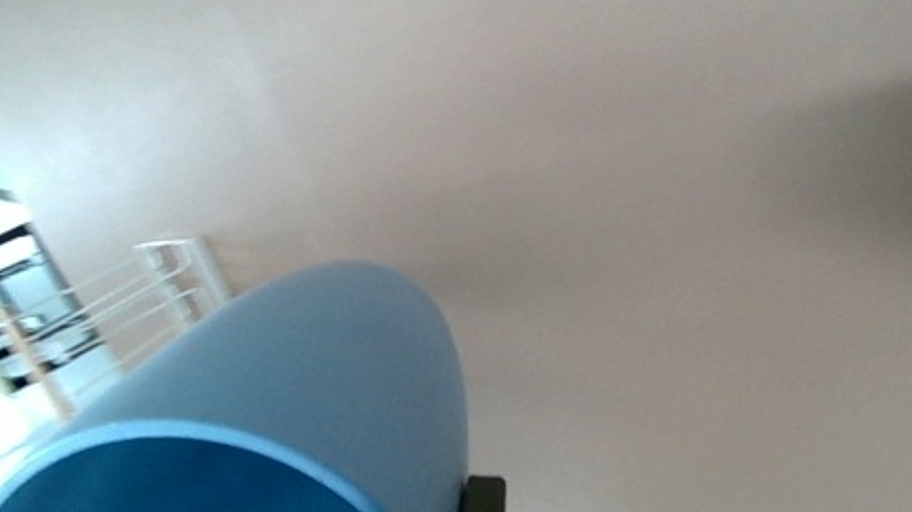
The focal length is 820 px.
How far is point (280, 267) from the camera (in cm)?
73.7
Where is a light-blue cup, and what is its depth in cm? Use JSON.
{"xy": [286, 445], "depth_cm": 10.9}
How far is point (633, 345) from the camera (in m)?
0.486
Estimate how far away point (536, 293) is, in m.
0.522
